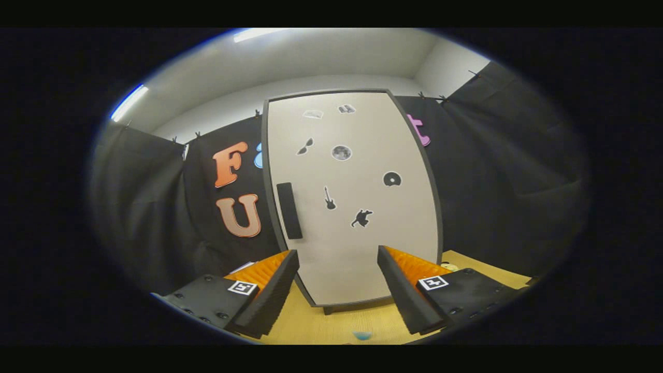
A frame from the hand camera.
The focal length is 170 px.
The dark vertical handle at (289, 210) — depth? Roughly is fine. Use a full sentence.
Relative to the camera, the dark vertical handle at (289, 210) sits at a depth of 36 centimeters.
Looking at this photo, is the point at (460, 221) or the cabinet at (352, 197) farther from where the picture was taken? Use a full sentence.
Between the point at (460, 221) and the cabinet at (352, 197), the one lying at greater depth is the point at (460, 221).
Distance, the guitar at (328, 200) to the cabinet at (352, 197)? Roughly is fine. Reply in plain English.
Straight-line distance, the guitar at (328, 200) to the cabinet at (352, 197): 6 centimeters.
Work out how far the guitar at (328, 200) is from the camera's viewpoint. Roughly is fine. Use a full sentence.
The camera sees the guitar at (328, 200) at a depth of 38 centimeters.
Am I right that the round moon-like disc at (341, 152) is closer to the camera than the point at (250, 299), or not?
No.
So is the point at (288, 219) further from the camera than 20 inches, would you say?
No.
